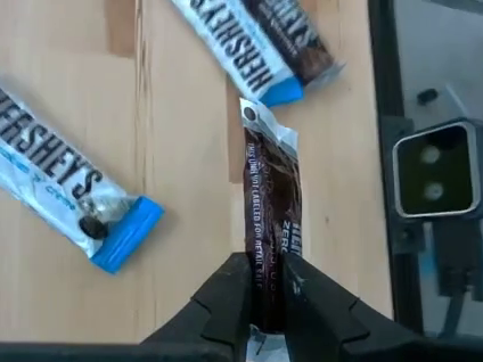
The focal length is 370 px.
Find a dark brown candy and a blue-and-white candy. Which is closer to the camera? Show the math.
Dark brown candy: pixel (271, 199), depth ≈ 10.6 cm
Blue-and-white candy: pixel (31, 159), depth ≈ 14.3 cm
Depths: 10.6 < 14.3
Closer to the camera: dark brown candy
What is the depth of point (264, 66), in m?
0.186
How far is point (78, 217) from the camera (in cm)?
14.7
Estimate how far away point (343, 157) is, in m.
0.200
